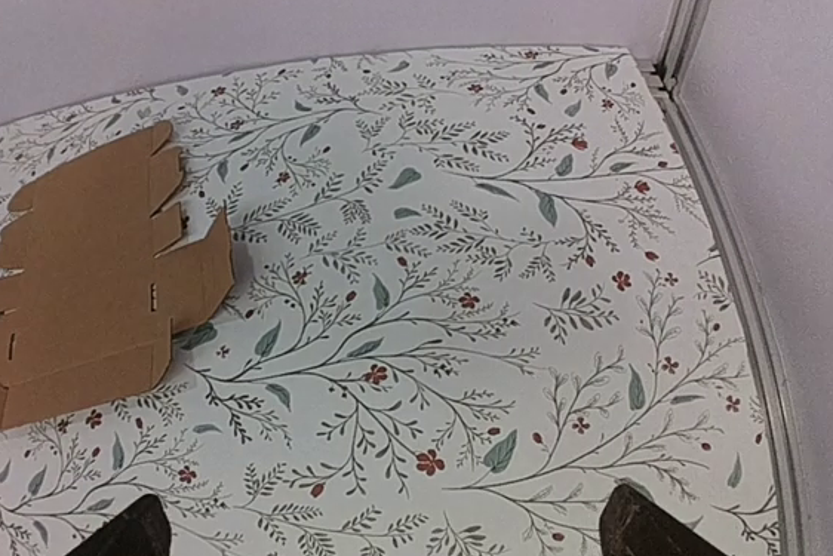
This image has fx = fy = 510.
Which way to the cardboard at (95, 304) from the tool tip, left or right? Left.
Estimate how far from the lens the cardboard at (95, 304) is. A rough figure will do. 17 inches.
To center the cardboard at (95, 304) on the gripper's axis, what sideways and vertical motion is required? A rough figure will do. Left by 10 inches, down by 5 inches.
